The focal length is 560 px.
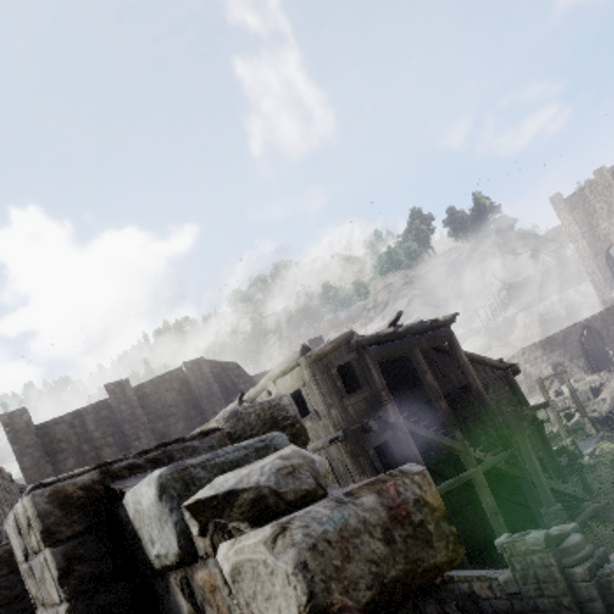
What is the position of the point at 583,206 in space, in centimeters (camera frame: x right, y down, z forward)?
(3032, -1055, 6270)

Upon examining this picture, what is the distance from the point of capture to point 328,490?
2569 millimetres

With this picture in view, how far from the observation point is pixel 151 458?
3.55 meters

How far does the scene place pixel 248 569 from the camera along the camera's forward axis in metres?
2.01

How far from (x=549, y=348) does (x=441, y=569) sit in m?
47.9

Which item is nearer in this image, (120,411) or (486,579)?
(486,579)

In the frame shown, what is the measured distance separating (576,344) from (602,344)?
193cm

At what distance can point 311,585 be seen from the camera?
176 cm

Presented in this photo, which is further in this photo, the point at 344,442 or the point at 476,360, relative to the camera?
the point at 476,360

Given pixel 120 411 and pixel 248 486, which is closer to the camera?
pixel 248 486

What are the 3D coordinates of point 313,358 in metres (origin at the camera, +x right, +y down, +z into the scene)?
(0.19, 1.74, 17.58)

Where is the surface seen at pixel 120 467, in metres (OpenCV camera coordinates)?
(-1.16, 1.01, 3.42)

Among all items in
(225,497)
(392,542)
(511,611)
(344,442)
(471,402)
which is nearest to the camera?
(392,542)

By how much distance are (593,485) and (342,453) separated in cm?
1338

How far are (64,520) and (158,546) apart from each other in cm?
76

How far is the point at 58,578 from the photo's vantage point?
9.79 feet

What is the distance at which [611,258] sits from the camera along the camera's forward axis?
202 feet

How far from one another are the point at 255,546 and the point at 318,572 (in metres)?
0.28

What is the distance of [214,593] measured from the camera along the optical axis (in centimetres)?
239

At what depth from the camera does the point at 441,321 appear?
20980 millimetres

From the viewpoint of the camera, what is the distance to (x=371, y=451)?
16944 mm

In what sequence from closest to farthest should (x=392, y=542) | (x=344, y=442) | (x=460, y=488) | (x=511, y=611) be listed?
(x=392, y=542) → (x=511, y=611) → (x=344, y=442) → (x=460, y=488)

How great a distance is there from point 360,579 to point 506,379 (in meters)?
25.2
